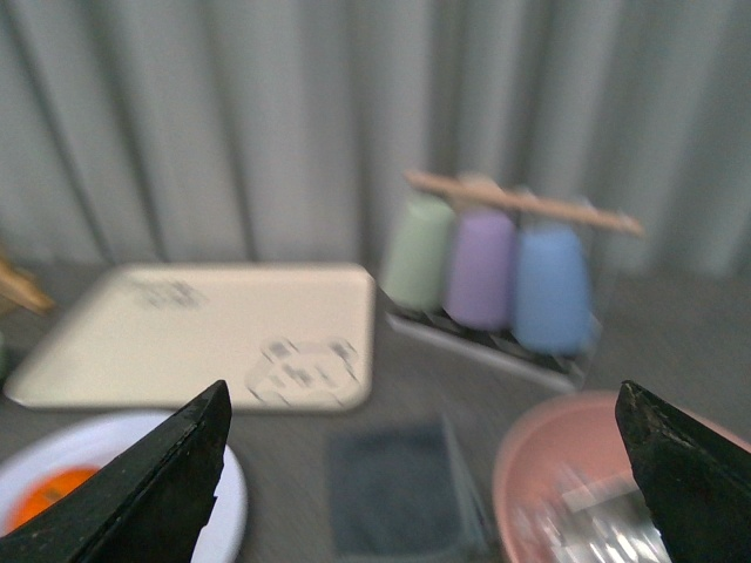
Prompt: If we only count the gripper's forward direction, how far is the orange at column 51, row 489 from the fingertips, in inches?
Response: 6.6

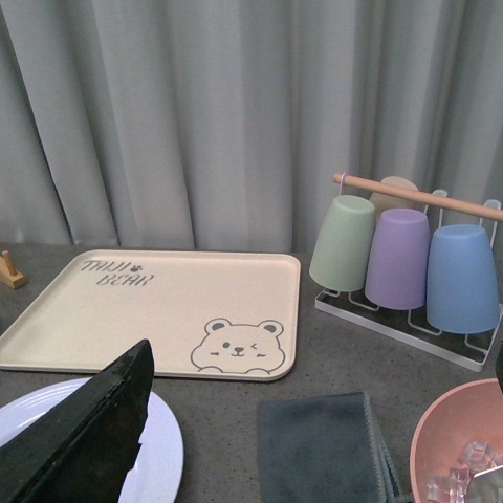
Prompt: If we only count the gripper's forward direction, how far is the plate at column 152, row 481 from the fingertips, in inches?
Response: 5.5

